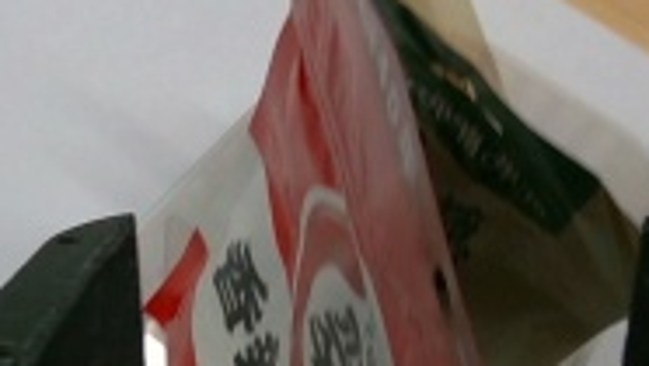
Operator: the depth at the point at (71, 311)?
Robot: ~7.6 cm
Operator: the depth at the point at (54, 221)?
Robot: ~31.6 cm
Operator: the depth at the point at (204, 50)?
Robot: ~36.9 cm
